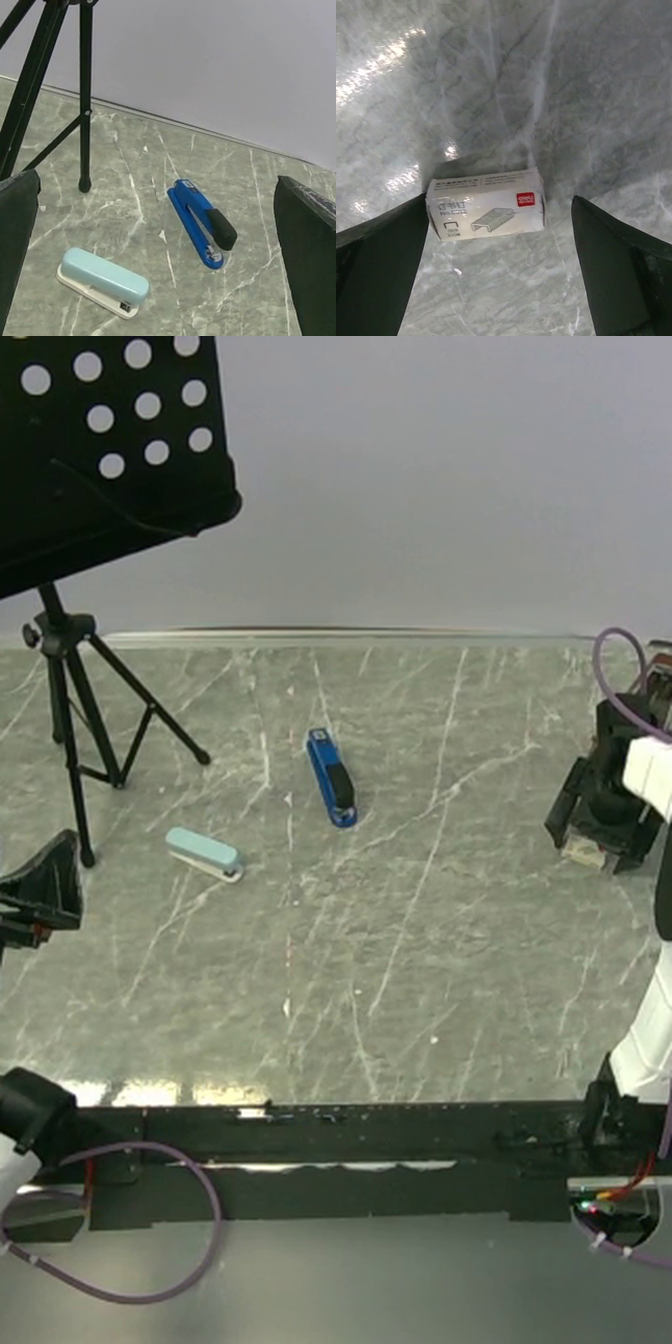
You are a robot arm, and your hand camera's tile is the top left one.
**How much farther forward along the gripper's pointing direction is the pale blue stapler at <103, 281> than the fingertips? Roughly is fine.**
0.08 meters.

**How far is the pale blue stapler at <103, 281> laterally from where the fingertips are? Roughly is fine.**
Left: 0.07 meters.

